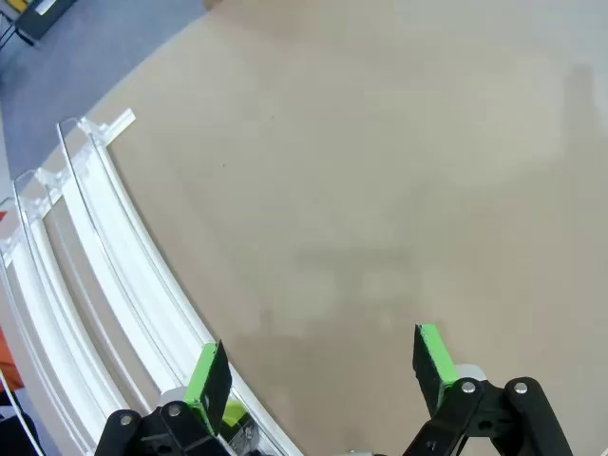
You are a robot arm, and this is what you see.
At what distance from the camera does the dispenser near (105,257) appear?
[A] 27.2 cm
[B] 50.0 cm
Answer: A
From this vantage point, how far off is point (410,266)?
[A] 7.5 cm
[B] 23.7 cm
[C] 13.3 cm
Answer: B
Checking: how far is point (168,224) from my camera right now?
[A] 50.4 cm
[B] 27.1 cm
Answer: B
Distance of point (114,402) from the lens?
[A] 25.2 cm
[B] 101.6 cm
[C] 12.5 cm
[D] 50.6 cm
Answer: A
Find the depth of point (218,163).
[A] 6.7 cm
[B] 27.1 cm
[C] 13.5 cm
[D] 54.5 cm
Answer: B
Compute the depth of point (20,222) in camera coordinates.
[A] 7.5 cm
[B] 15.1 cm
[C] 30.3 cm
[D] 61.0 cm
Answer: C
What's the camera depth reading for point (189,169)?
[A] 111.8 cm
[B] 55.4 cm
[C] 27.5 cm
[D] 13.6 cm
Answer: C
